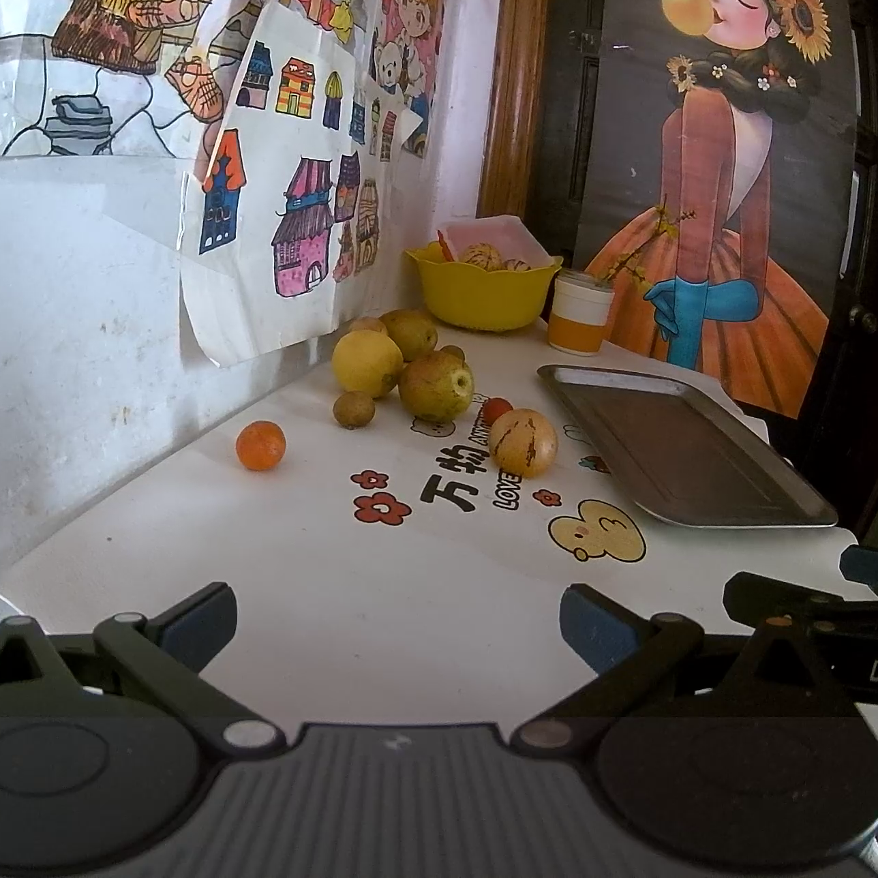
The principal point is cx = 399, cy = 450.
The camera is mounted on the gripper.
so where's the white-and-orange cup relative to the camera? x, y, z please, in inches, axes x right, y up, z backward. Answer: (9.4, 8.4, -23.6)
